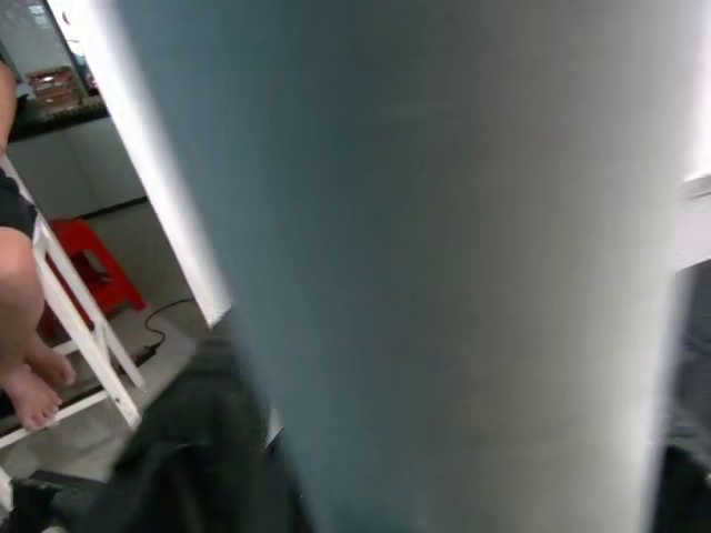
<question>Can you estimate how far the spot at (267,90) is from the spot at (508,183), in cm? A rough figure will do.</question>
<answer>Somewhere around 2 cm.</answer>
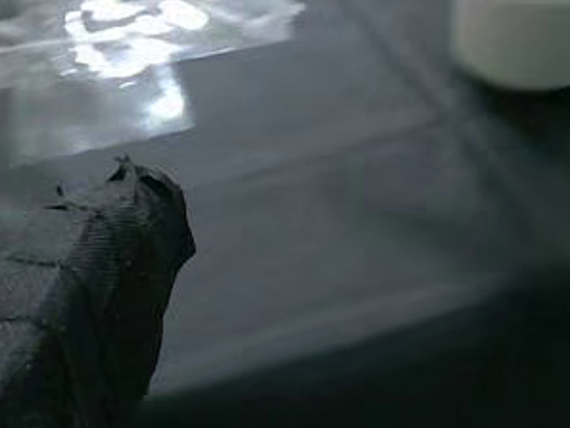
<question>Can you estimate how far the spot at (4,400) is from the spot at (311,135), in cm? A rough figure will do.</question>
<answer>Somewhere around 19 cm.</answer>
